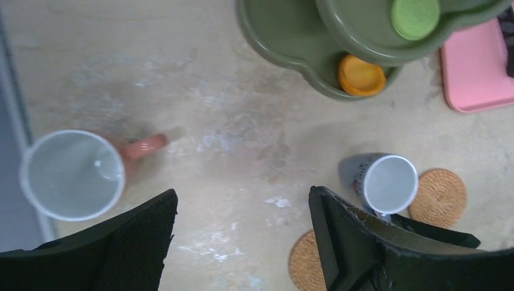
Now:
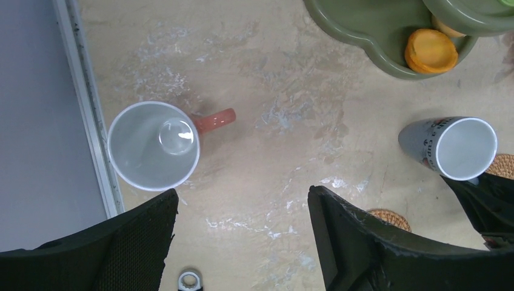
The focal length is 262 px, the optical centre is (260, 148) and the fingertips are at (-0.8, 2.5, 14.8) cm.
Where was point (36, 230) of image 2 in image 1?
out of view
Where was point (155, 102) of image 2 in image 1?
[76, 131]
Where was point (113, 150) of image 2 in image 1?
[31, 179]
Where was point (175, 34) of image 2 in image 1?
[112, 59]
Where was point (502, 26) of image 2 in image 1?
[407, 57]
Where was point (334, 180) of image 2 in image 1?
[279, 200]
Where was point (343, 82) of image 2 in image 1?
[282, 104]
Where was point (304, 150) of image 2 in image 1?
[247, 171]
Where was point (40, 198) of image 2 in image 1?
out of view
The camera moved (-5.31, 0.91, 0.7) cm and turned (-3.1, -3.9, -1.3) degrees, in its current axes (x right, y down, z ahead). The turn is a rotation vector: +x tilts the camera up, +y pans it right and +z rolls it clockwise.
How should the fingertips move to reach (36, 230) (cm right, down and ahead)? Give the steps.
Same point in image 1: out of view, so can't triangulate
Depth ≈ 26.3 cm
Right of the camera ≈ -22.9 cm
Down from the camera ≈ 8.4 cm
From the fingertips = (right, down, depth) - fingertips = (-22.9, 8.4, 26.3) - (-0.8, 2.5, 14.8) = (-22.1, 5.9, 11.5) cm
Between the fingers? no
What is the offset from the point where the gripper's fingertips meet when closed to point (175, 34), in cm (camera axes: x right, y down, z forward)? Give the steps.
Same point in image 1: (112, 59)
Lens distortion: small
Without the rotation = (112, 59) rotated by (3.1, 3.9, 1.3) degrees = (134, 43)
Parallax in x = 134 - 175 = -41 px
Pixels from centre = 134 - 260 = -126 px
Depth = (focal length * move right - pixels from centre * move ahead) / parallax = (262 * (-5.31) - (-126) * 0.7) / (-41) = (-1391.22 - (-88.2)) / (-41) = -1303.02 / (-41) = 31.8 cm
Right of the camera ≈ -10.5 cm
Down from the camera ≈ -13.9 cm
From the fingertips = (right, down, depth) - fingertips = (-10.5, -13.9, 31.8) - (-0.8, 2.5, 14.8) = (-9.7, -16.4, 17.0) cm
Between the fingers? no
